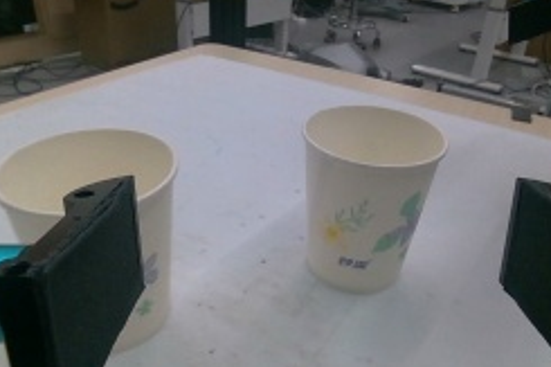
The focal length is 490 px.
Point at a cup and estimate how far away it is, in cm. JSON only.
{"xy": [376, 149], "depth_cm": 26.5}
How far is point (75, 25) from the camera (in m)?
2.583
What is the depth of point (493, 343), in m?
0.230
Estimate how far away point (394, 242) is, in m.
0.238
